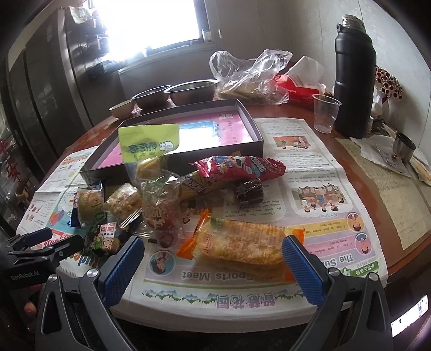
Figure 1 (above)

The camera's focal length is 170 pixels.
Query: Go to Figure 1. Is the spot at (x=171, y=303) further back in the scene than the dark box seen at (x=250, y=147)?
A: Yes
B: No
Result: B: No
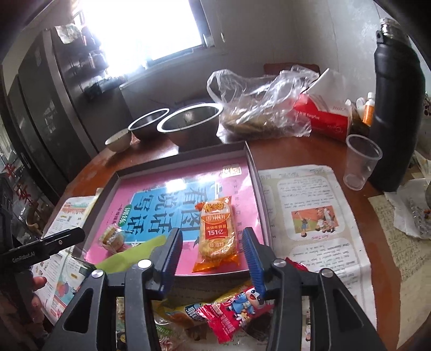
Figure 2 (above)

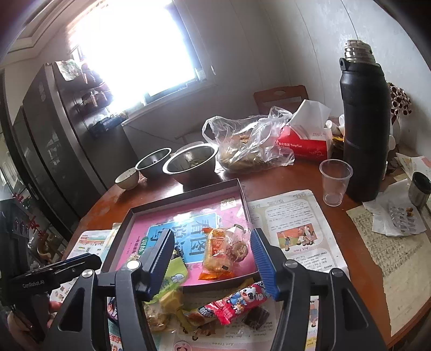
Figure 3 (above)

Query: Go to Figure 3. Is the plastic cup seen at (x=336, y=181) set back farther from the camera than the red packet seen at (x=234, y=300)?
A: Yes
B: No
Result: A: Yes
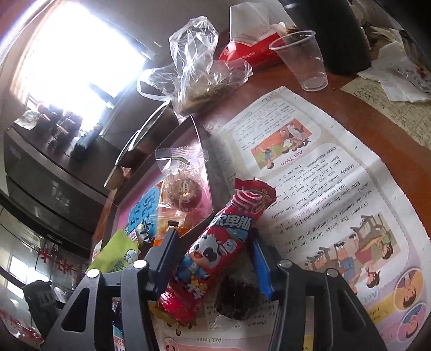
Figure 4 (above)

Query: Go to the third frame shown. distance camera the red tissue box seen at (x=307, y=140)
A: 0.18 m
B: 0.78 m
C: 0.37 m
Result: C: 0.37 m
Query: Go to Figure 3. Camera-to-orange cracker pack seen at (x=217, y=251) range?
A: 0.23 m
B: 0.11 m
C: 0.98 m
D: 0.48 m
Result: A: 0.23 m
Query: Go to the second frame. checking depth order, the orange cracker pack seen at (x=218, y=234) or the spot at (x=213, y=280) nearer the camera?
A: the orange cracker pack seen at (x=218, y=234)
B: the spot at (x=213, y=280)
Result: B: the spot at (x=213, y=280)
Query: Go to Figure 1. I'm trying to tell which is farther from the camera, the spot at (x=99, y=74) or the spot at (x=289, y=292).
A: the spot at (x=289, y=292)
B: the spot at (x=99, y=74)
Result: B: the spot at (x=99, y=74)
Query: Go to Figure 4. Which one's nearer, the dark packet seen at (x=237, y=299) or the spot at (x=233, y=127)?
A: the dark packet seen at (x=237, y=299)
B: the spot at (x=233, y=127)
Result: A: the dark packet seen at (x=237, y=299)
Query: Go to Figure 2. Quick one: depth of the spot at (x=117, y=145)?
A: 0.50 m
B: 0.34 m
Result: A: 0.50 m
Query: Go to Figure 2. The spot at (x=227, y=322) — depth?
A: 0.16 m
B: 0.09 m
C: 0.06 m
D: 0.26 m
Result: B: 0.09 m
